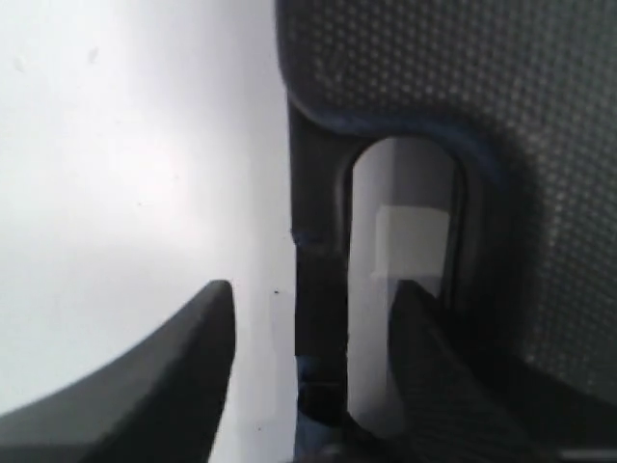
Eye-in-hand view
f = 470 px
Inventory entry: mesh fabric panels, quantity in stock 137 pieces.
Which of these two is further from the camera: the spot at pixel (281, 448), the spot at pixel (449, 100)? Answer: The spot at pixel (281, 448).
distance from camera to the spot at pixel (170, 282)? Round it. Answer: 17cm.
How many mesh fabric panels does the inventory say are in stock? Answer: The inventory lists 137 pieces in stock.
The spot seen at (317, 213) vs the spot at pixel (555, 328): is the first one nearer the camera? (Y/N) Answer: N.
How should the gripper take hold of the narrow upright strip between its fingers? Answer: Centre the strip between the two fingers and close them gently so it isn't bent or pulled.
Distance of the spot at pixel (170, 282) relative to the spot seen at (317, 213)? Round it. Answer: 8cm.
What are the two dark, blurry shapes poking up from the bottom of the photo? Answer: They look like the fingers of the gripper that the camera is mounted on.
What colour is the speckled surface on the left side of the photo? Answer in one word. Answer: White
